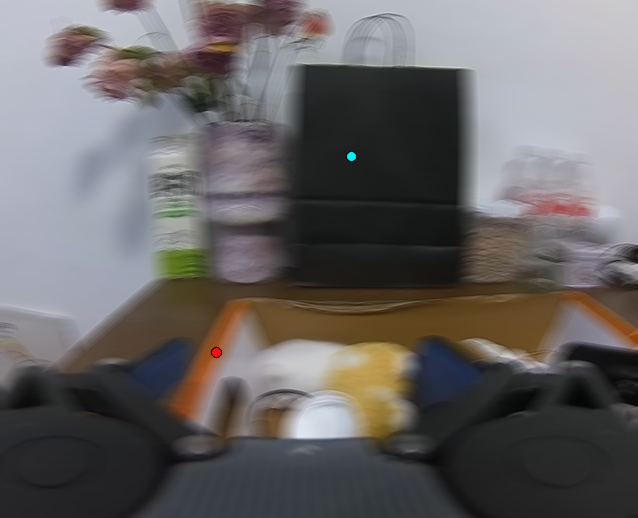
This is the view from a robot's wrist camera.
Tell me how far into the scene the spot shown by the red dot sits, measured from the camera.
0.224 metres
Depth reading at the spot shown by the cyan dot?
0.494 metres
